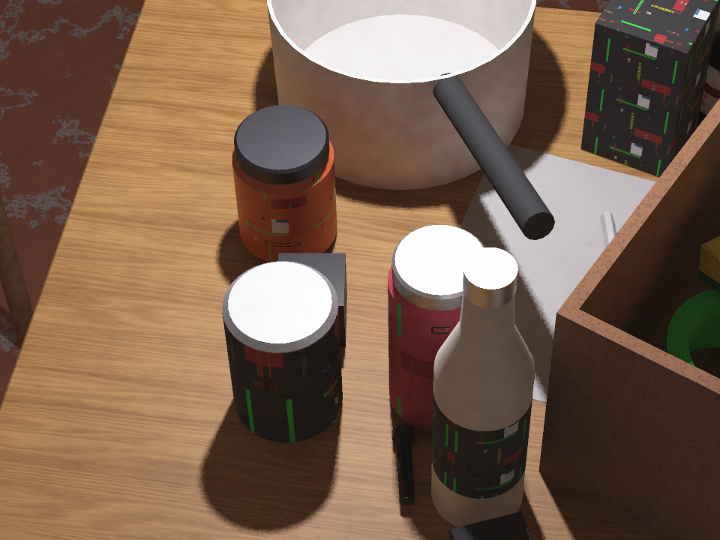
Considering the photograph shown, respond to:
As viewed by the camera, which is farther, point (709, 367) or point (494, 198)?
point (494, 198)

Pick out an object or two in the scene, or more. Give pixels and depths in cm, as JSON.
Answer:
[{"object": "jar", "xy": [284, 182], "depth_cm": 118.3}, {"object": "can", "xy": [283, 351], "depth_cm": 107.2}]

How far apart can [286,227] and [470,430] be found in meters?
0.259

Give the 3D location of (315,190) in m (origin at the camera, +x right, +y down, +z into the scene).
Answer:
(-0.031, -0.056, 1.197)

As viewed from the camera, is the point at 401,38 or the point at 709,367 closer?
the point at 709,367

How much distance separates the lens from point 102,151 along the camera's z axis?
1330mm

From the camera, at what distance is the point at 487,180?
130.3 cm

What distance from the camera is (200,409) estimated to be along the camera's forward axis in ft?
3.853

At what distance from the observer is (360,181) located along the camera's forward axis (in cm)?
130.0

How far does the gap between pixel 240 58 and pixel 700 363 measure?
0.456 m

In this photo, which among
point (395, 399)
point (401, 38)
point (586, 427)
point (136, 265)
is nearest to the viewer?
point (586, 427)

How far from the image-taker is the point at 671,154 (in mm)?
1282

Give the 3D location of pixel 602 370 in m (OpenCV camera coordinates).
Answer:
(0.144, 0.060, 1.018)

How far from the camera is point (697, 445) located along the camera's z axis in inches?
39.88

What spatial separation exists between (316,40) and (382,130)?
0.180 metres

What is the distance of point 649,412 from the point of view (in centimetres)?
101.9

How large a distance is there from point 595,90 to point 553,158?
2.83 inches

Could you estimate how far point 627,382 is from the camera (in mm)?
1011
